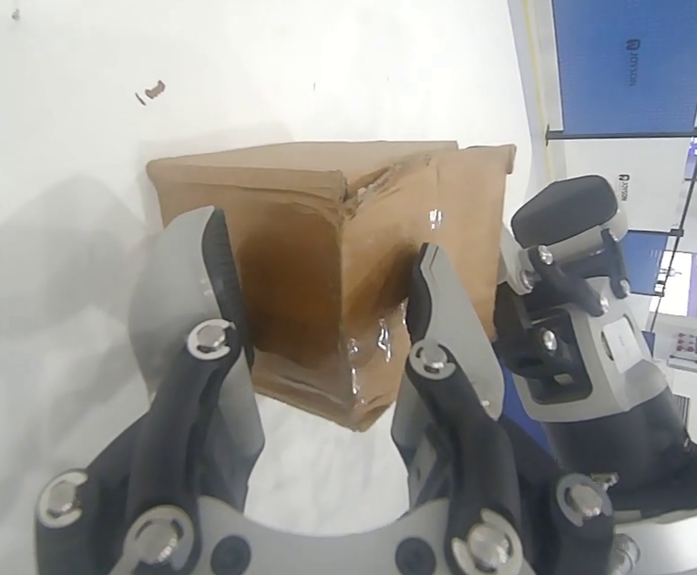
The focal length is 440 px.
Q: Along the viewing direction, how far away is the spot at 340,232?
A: 106 millimetres
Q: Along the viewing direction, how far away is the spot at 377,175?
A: 113 millimetres
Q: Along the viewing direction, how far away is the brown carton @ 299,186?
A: 108 millimetres
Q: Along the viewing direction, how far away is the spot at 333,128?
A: 228 millimetres
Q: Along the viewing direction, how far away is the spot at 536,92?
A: 3312 millimetres
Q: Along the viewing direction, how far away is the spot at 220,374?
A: 88 millimetres
